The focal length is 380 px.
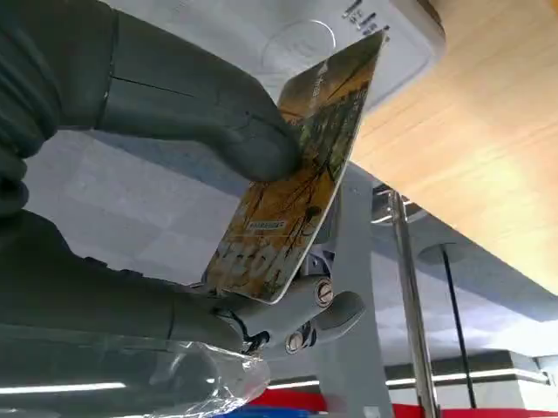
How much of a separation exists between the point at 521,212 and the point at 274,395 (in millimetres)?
824

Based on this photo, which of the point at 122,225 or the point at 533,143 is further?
the point at 122,225

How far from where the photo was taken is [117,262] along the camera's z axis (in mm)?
2404

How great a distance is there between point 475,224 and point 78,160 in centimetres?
162.9

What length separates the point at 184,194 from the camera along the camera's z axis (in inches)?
71.77

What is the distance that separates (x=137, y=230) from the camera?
2.074 meters

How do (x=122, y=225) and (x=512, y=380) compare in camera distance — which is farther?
(x=512, y=380)

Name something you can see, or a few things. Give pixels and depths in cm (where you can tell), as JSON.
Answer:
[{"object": "white sensor", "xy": [334, 39], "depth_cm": 15.2}, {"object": "table", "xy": [507, 166], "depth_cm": 26.7}, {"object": "card", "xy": [296, 178]}]

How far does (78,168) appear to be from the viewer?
1631 mm

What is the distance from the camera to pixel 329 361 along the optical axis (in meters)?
1.101

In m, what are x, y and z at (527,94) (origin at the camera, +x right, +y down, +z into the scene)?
(0.142, -0.065, 0.211)

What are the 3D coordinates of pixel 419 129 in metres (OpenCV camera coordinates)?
(0.090, -0.051, 0.238)

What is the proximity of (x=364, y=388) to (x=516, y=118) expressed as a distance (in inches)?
40.11

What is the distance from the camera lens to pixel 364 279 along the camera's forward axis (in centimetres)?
131.0

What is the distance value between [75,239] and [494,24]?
2341 mm

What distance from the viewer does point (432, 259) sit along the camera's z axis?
230.0 centimetres

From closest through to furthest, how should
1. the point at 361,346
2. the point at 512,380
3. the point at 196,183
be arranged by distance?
1. the point at 361,346
2. the point at 196,183
3. the point at 512,380

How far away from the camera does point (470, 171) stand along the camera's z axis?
0.273m
